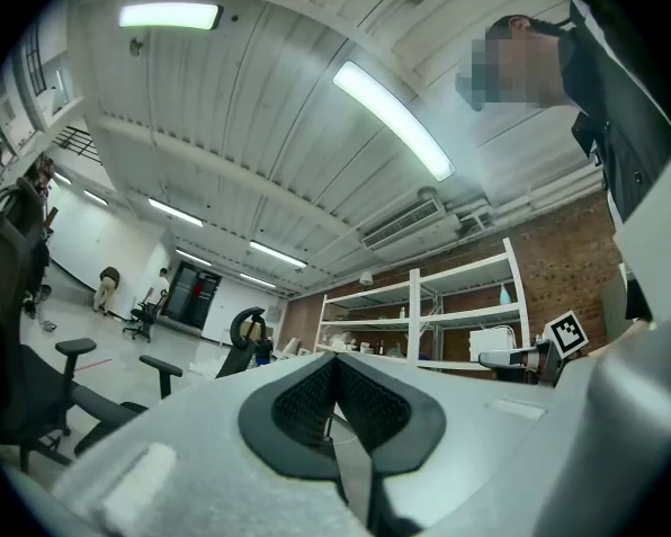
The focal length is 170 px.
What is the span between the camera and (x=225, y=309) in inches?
205.44

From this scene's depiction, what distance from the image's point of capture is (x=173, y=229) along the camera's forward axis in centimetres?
353.0

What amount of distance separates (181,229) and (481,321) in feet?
19.951

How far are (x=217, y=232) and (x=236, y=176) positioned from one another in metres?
2.216

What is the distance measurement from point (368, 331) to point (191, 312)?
5.743 metres

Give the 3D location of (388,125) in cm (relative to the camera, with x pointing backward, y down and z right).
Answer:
(-97.5, -102.1, 38.7)

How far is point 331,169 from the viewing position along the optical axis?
5.920 ft

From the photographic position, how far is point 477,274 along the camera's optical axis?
1367 millimetres

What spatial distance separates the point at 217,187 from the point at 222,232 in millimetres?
1441

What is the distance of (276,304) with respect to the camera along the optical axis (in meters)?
6.216

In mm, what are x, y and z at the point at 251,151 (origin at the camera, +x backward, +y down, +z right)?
(-1654, -1398, -987)

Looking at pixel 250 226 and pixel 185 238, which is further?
pixel 185 238

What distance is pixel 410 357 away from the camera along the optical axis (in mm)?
1447

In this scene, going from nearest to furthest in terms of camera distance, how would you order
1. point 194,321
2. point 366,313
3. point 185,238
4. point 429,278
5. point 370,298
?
point 429,278 → point 370,298 → point 366,313 → point 185,238 → point 194,321

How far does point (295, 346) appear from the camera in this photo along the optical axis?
4.611 m

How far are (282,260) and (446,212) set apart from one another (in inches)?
145.97

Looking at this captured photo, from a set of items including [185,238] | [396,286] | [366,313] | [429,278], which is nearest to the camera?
[429,278]

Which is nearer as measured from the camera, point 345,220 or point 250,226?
point 345,220

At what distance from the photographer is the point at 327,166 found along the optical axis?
69.76 inches

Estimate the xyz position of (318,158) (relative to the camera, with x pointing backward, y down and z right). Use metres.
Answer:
(-1.692, -1.231, -0.188)

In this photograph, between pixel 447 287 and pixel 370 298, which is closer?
pixel 447 287

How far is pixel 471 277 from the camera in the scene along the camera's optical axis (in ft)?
4.739

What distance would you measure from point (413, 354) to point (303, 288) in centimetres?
488.2
